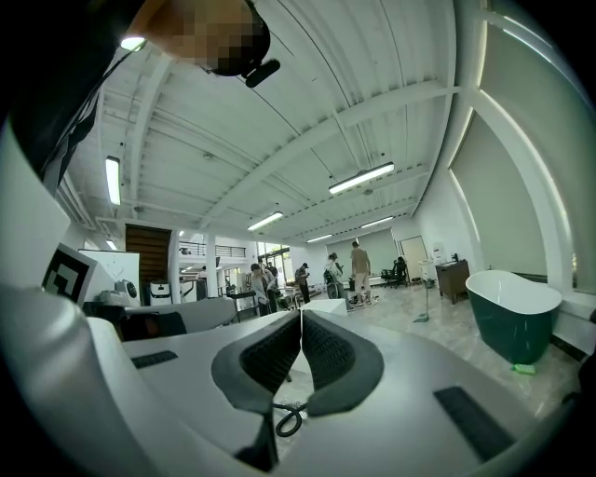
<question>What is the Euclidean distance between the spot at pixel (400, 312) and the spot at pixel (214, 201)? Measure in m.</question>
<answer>I'd say 4.70m.</answer>
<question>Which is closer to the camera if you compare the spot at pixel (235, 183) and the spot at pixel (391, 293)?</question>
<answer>The spot at pixel (235, 183) is the nearer one.</answer>
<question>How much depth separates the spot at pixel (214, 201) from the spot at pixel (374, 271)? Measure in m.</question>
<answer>Just about 2.45m.</answer>
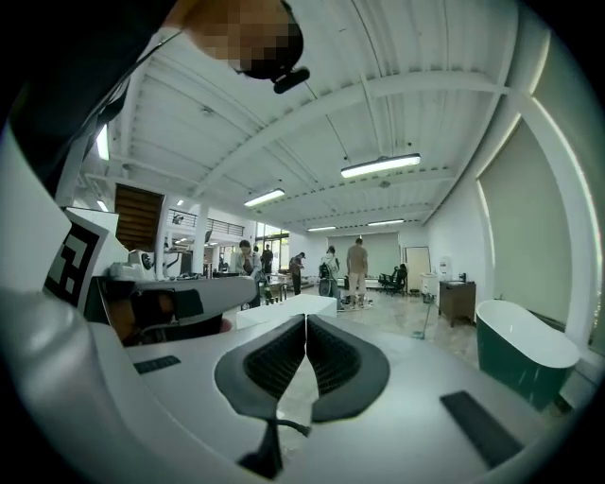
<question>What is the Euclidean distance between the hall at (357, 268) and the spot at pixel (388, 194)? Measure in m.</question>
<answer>I'd say 2.10m.</answer>
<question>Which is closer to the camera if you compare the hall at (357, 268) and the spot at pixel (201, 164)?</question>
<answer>The spot at pixel (201, 164) is the nearer one.</answer>
